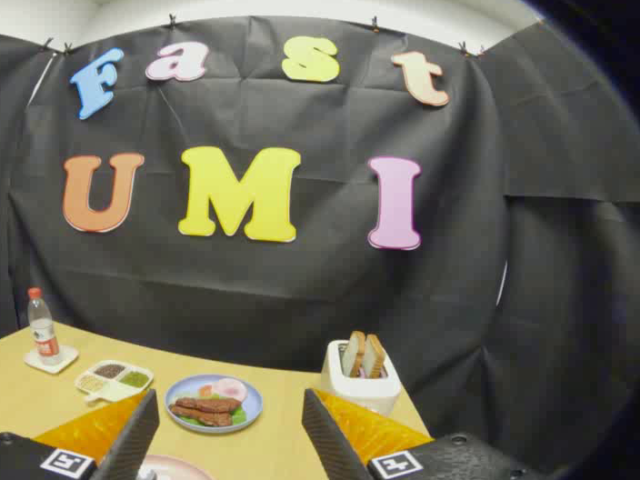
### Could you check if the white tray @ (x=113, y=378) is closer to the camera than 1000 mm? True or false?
true

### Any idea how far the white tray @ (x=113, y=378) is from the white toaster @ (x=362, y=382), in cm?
50.3 cm

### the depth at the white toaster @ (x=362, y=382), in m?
0.404 m

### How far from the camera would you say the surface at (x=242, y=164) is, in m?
0.774 m

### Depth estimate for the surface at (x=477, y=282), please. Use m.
0.835 m

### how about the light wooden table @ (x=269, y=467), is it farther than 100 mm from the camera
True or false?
true

